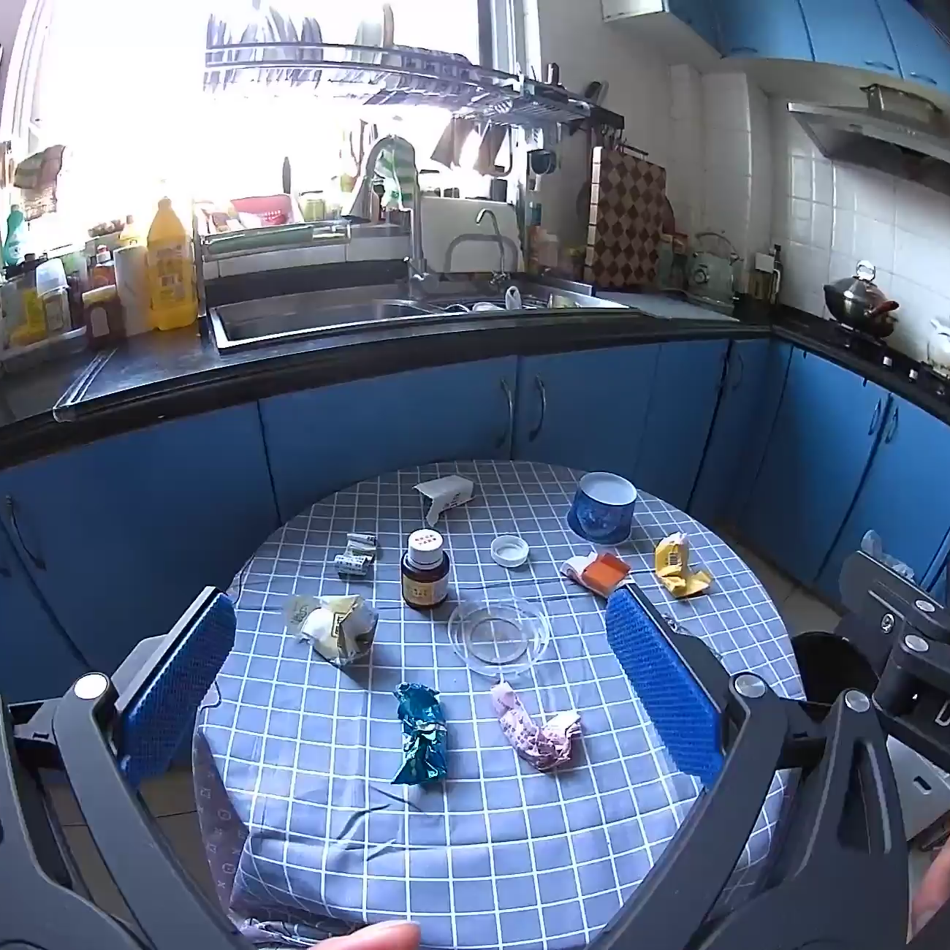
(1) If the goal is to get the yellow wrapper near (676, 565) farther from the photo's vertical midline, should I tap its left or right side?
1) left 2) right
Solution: 1)
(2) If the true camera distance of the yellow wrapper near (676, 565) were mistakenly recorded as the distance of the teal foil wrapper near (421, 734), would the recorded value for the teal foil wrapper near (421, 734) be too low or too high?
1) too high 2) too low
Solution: 1)
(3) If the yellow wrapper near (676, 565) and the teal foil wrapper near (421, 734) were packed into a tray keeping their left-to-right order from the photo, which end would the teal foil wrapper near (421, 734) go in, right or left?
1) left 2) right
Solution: 1)
